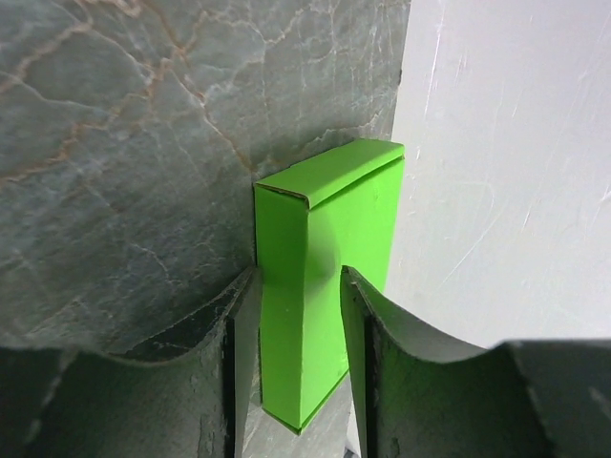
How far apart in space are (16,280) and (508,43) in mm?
241

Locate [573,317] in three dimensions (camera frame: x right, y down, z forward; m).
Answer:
(0.175, 0.057, 0.239)

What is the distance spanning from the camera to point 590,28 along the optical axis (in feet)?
0.60

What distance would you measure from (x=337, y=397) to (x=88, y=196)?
0.890 ft

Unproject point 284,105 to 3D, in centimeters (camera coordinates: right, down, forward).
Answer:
(-0.7, -4.5, 13.6)

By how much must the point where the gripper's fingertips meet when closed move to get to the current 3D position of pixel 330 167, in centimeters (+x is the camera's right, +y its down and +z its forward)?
(1.3, -4.3, 0.1)

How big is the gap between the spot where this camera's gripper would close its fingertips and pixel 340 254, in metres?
0.02

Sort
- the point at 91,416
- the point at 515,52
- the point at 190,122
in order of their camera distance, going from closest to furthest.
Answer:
the point at 91,416 → the point at 190,122 → the point at 515,52

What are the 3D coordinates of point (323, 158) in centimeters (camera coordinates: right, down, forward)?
(0.8, -3.0, 16.0)

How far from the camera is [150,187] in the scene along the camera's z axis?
0.10 meters

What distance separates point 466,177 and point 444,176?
1.4 centimetres

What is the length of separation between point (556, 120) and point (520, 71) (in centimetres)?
3.4

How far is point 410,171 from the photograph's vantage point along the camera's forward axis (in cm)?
25.8

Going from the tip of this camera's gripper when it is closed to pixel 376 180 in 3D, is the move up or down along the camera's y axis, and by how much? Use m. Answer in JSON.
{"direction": "up", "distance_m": 0.040}

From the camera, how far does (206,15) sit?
9.8 centimetres

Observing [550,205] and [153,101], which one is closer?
[153,101]

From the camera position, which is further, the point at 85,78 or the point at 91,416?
the point at 85,78

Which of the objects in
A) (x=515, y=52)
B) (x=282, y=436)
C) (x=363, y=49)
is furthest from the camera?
(x=282, y=436)

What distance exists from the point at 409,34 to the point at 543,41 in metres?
0.07

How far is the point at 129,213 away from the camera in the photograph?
97 millimetres

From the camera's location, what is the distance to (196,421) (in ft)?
0.20

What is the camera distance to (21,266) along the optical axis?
0.260ft

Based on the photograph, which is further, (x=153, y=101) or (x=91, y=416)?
(x=153, y=101)

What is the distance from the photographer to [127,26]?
8.2 cm

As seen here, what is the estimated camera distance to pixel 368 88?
18.6cm

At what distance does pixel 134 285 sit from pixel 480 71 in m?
0.21

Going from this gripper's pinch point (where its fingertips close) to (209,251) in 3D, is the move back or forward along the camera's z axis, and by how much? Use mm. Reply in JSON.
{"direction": "back", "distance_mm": 23}
